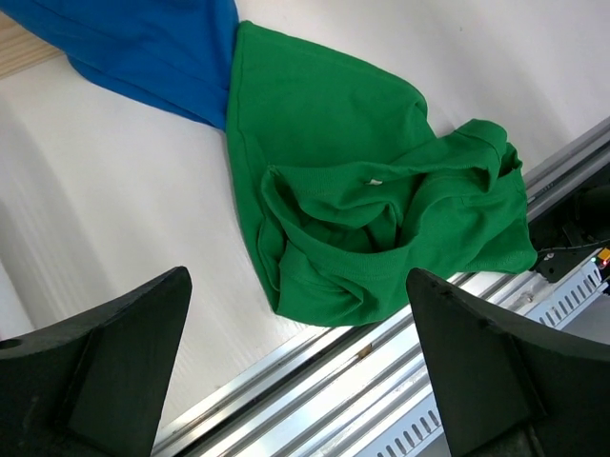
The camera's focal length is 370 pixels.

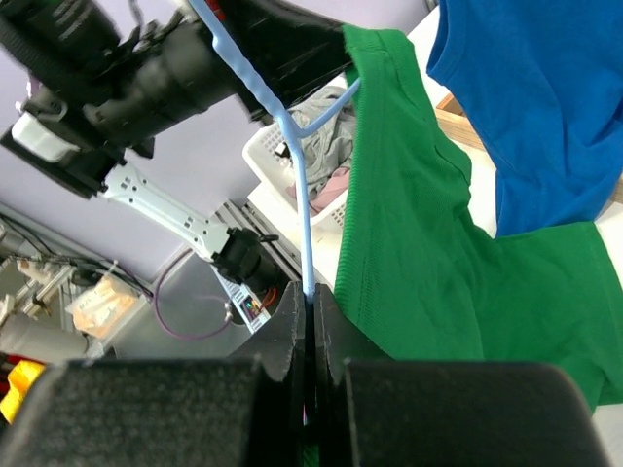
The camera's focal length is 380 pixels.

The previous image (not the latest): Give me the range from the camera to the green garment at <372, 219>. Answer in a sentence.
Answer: The photo places the green garment at <372, 219> at a depth of 33.1 cm.
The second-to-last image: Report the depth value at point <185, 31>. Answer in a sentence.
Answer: The distance from the camera to point <185, 31> is 35.0 cm.
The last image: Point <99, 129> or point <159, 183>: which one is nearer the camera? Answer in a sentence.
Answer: When point <99, 129> and point <159, 183> are compared by distance to the camera, the closer is point <99, 129>.
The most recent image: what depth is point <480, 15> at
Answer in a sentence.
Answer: Seen from the camera, point <480, 15> lies at a depth of 42.9 cm.
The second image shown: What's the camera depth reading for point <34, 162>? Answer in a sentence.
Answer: The camera sees point <34, 162> at a depth of 47.9 cm.
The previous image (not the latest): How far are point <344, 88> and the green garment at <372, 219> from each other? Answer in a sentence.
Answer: The estimated distance from the green garment at <372, 219> to point <344, 88> is 15.7 cm.
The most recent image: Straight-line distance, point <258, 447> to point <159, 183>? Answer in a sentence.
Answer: The distance separating point <258, 447> and point <159, 183> is roughly 89.3 cm.
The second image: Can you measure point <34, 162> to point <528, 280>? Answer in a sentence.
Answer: Point <528, 280> lies at a distance from point <34, 162> of about 65.2 cm.
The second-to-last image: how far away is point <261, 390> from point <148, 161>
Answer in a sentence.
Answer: Point <261, 390> lies at a distance from point <148, 161> of about 24.0 cm.
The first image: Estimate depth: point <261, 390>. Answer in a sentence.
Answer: From the lens, point <261, 390> is about 34.5 cm away.
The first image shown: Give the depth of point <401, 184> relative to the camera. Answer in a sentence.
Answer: The z-distance from the camera to point <401, 184> is 35.0 cm.
